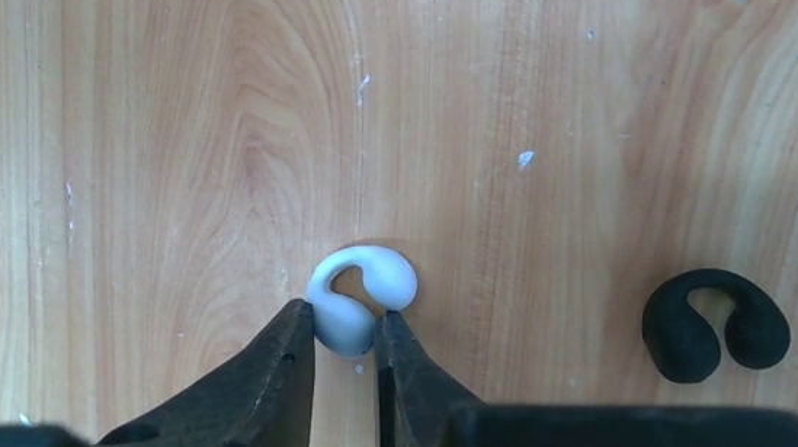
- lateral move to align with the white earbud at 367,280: Right by 0.005 metres
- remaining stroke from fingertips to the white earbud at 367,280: 0.006 metres
